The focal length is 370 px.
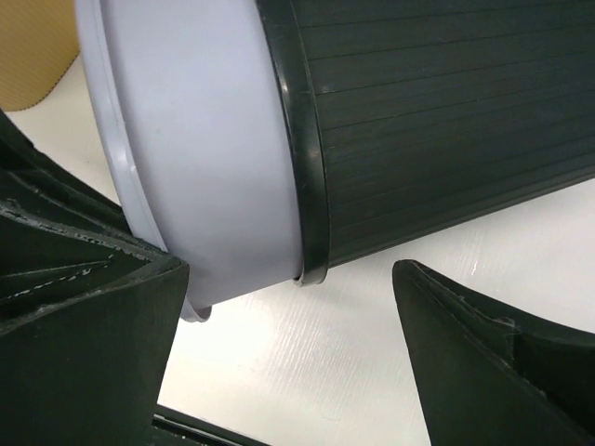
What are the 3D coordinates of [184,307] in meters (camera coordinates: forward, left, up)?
(0.174, 0.053, -0.041)

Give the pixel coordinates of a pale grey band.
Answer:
(204, 158)

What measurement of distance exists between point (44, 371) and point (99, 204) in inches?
3.90

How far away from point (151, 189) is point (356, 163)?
0.308 ft

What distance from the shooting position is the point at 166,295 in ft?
0.414

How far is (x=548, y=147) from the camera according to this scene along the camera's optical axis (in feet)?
0.696

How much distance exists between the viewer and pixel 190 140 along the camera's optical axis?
15.3 centimetres

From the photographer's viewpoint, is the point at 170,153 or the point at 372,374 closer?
the point at 170,153

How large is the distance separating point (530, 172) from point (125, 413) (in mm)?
234

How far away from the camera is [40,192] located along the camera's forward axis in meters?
0.127

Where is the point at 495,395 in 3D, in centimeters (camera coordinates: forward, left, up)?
(7.5, -4.1, -3.6)

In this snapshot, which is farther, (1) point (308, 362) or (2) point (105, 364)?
(1) point (308, 362)

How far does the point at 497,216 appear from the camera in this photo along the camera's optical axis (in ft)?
1.319

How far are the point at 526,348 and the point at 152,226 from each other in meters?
0.137

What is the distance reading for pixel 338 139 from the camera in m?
0.170

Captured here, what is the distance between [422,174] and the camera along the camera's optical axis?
0.189 meters

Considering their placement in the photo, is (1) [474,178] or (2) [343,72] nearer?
(2) [343,72]

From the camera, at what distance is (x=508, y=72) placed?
0.196m
